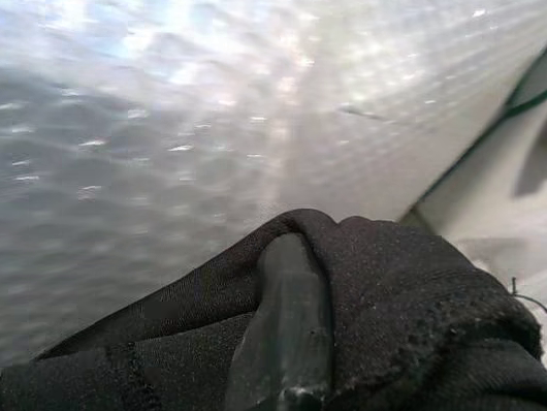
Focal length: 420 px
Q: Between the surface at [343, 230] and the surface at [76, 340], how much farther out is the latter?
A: ~37 mm
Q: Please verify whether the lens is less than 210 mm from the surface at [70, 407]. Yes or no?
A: yes
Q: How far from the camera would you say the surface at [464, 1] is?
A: ~174 mm
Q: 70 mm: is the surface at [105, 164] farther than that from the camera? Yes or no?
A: yes
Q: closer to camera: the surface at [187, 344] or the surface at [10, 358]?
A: the surface at [187, 344]
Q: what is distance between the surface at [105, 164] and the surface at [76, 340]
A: ~60 mm
